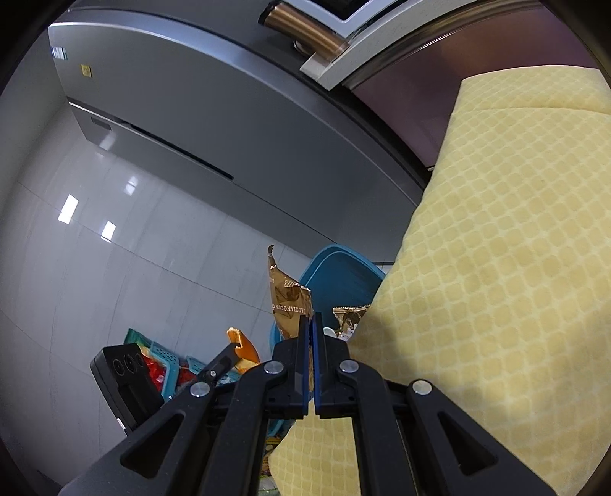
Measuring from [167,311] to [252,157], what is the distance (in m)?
0.948

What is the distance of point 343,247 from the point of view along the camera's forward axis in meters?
0.311

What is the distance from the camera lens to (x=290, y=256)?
1464 millimetres

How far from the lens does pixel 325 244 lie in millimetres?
1163

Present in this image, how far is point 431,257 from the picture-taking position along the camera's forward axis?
0.132m

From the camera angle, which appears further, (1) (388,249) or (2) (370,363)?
(1) (388,249)

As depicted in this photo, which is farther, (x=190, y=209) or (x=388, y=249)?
(x=190, y=209)

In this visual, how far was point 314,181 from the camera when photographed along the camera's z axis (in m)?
0.668

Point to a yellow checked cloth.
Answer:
[516,248]

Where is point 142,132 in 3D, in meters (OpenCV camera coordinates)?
(-0.635, -0.511, 0.629)

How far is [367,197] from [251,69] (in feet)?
1.515

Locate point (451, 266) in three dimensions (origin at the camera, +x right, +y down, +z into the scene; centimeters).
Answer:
(8.4, 0.1, 11.8)

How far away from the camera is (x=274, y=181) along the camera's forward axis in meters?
0.738

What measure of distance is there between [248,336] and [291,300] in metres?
1.305

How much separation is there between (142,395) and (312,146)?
576 mm

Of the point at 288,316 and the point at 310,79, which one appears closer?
the point at 288,316

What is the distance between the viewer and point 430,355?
4.25 inches

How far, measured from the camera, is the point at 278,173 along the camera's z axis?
68.5cm
